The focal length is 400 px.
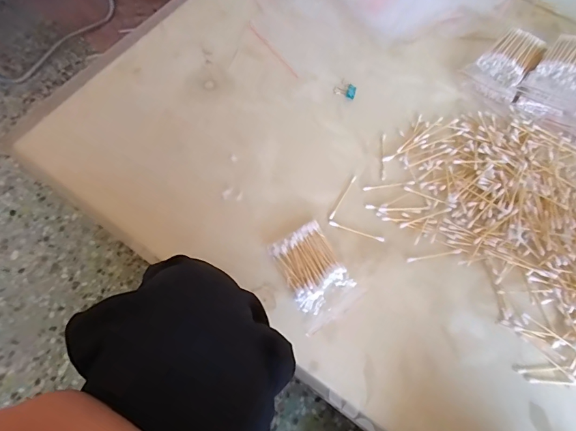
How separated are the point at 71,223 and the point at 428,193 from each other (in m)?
0.78

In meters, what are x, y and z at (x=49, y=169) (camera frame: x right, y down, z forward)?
(-0.295, -0.057, 0.490)

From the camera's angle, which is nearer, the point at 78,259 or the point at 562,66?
the point at 562,66

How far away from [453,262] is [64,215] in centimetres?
82.9

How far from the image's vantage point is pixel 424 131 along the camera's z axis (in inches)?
20.63

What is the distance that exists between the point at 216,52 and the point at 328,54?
165 mm

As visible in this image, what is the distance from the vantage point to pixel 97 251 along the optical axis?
2.825 ft

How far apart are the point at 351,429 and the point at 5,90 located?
118.1 cm

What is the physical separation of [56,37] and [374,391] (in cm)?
124.6

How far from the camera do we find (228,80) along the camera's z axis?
1.836 feet

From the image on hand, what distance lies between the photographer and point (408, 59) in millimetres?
578

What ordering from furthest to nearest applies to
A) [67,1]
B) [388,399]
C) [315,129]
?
[67,1]
[315,129]
[388,399]

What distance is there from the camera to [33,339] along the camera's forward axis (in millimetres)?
786

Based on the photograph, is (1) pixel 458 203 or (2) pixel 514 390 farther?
(1) pixel 458 203

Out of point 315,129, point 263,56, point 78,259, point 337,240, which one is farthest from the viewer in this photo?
point 78,259

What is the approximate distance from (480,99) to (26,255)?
93.0 centimetres

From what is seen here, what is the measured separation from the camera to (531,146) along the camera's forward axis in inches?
20.19

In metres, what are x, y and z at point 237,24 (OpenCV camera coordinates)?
(-0.076, -0.292, 0.602)

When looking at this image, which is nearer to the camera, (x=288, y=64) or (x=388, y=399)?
(x=388, y=399)

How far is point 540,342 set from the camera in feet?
1.40

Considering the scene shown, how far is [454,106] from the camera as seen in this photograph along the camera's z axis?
553 millimetres

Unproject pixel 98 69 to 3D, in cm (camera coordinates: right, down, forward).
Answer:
(-26.8, -20.6, 55.8)

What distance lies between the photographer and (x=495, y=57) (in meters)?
0.53
